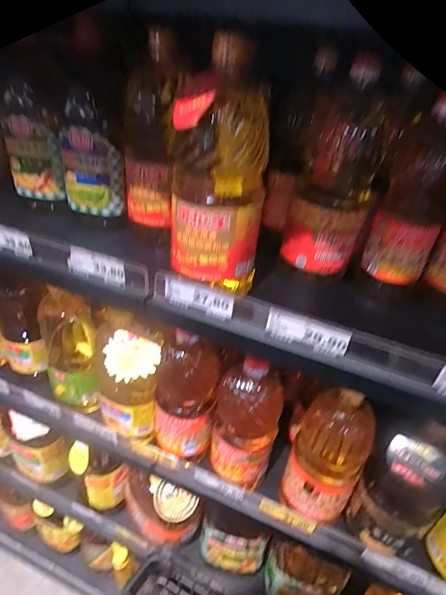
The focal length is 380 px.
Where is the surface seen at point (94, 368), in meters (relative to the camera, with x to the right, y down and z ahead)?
(-0.230, 0.127, 0.683)

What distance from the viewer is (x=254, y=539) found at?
2.619 ft

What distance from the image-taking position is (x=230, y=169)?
39.9 centimetres

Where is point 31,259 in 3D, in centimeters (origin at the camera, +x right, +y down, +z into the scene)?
(-27.3, -5.5, 54.2)

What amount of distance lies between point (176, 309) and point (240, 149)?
210mm

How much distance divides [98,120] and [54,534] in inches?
45.01

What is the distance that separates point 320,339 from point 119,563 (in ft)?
3.354

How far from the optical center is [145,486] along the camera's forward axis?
81.3 centimetres

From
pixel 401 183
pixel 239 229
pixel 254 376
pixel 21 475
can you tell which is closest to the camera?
pixel 239 229

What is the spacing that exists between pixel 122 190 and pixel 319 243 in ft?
1.010

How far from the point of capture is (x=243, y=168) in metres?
0.397

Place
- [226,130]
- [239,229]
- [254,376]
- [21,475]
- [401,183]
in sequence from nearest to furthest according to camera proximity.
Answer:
[226,130]
[239,229]
[401,183]
[254,376]
[21,475]

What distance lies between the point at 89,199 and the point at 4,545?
125.1 cm

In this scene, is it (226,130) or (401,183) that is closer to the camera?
(226,130)

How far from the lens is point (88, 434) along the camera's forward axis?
2.391 ft

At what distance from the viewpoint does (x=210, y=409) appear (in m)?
0.631

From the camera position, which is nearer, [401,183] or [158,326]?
[401,183]

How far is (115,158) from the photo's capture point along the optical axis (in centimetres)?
55.3

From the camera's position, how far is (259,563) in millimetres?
855

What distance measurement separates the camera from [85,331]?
0.699 metres

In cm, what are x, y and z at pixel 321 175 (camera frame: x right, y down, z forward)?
(13.2, -16.4, 50.4)

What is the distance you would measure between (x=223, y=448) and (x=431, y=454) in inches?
11.89
